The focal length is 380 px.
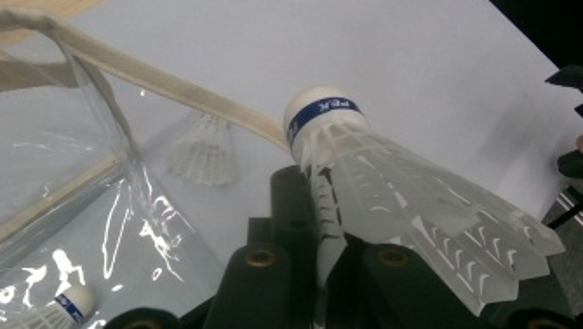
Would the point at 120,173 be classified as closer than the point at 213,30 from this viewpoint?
Yes

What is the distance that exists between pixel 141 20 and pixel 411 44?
319 mm

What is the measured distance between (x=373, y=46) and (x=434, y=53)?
8.4 centimetres

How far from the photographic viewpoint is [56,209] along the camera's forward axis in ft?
1.009

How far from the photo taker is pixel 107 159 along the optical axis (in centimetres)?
33.2

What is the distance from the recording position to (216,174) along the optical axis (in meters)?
0.359

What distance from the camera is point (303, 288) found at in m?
0.081

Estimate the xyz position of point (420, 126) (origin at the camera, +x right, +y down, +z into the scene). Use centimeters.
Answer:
(14.8, -4.4, 44.8)

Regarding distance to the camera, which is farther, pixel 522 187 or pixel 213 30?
pixel 522 187

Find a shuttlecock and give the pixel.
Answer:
(385, 181)

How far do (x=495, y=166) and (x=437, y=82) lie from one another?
0.396 ft

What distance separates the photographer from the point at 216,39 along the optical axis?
1.328 feet

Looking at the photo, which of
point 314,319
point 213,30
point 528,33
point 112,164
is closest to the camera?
point 314,319

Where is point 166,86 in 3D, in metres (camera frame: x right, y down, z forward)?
(-0.059, -0.036, 0.174)

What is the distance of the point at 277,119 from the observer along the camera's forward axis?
0.398 m

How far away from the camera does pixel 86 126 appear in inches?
13.28

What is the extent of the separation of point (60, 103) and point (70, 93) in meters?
0.014

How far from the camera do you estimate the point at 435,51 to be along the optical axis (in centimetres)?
49.1
